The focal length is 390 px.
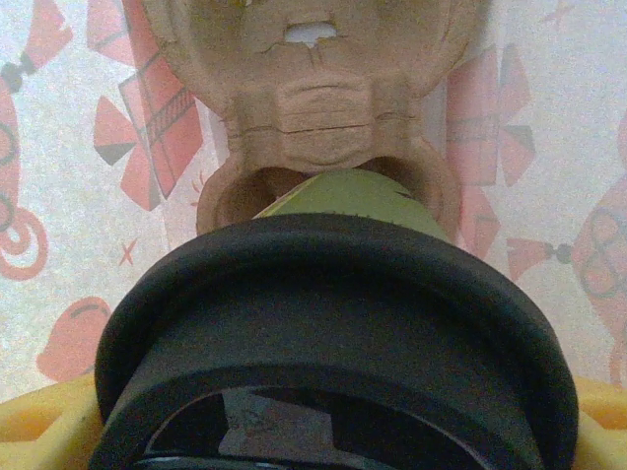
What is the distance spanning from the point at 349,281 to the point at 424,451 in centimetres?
3.0

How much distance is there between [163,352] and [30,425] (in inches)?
1.29

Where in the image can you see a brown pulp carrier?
(314,116)

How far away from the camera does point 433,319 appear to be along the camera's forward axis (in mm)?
62

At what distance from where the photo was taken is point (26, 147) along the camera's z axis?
0.185 m

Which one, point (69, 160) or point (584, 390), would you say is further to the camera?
point (69, 160)

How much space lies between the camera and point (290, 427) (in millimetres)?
65

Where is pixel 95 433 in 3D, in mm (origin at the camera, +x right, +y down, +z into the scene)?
(-41, 37, 71)

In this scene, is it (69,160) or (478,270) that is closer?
(478,270)

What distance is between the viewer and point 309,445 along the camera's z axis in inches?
2.53

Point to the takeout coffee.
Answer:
(344, 195)

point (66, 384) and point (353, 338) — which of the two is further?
point (66, 384)

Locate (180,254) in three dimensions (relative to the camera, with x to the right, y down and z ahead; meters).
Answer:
(-0.022, 0.003, 0.065)

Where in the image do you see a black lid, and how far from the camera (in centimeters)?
(334, 314), 5.7 centimeters

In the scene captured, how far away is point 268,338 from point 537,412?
51 mm

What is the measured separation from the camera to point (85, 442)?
0.225ft

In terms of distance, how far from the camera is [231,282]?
65 mm

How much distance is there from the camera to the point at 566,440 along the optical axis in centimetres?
6.5

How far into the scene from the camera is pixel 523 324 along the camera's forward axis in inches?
2.42

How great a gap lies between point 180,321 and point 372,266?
0.034 metres
